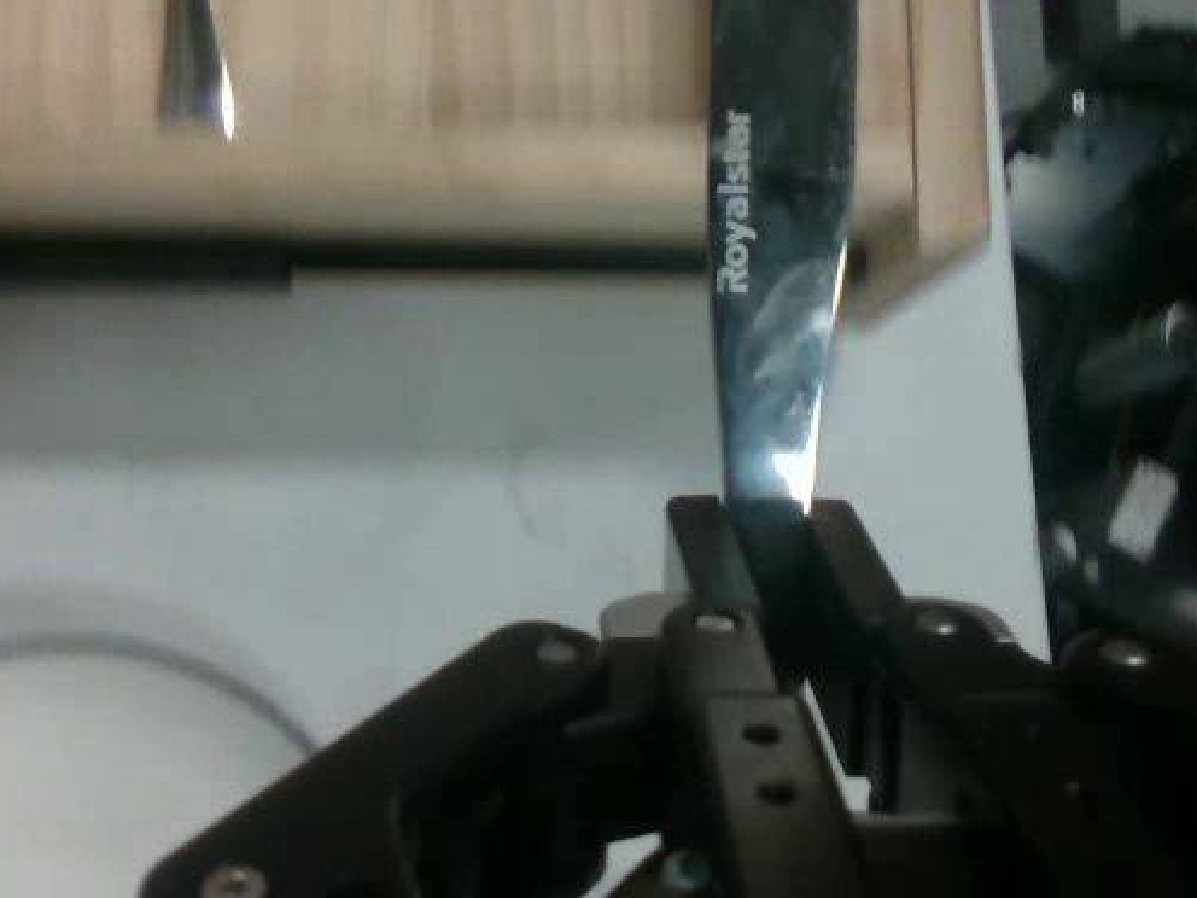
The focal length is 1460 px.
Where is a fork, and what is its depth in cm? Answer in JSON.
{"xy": [194, 8], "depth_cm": 44.1}
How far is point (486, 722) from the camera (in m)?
0.121
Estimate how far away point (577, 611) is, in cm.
41.7
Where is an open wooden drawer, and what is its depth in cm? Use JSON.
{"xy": [351, 184], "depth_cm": 35.5}
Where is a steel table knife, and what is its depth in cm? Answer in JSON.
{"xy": [775, 150], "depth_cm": 17.4}
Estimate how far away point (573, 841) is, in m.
0.131
